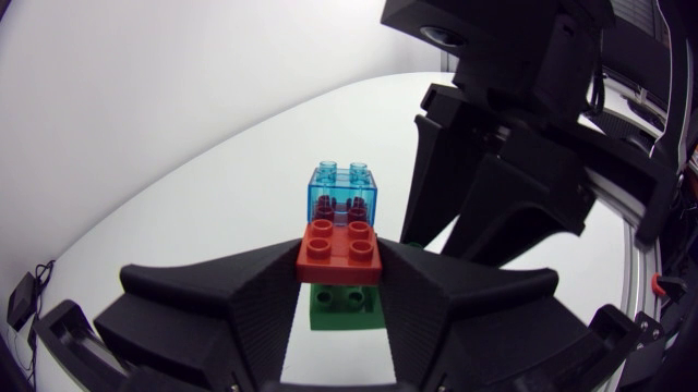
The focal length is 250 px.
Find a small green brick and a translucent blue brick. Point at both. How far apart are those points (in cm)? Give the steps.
Small green brick: pixel (345, 305), depth ≈ 9.7 cm
Translucent blue brick: pixel (343, 191), depth ≈ 10.9 cm
Difference across the image ≈ 4.9 cm
Depth difference = 10.9 - 9.7 = 1.2 cm
Straight-line distance = √(difference across the image² + depth difference²) = √(4.9² + 1.2²) = 5.0 cm
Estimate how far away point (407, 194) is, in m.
0.36
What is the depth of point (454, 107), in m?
0.11
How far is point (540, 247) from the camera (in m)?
0.23
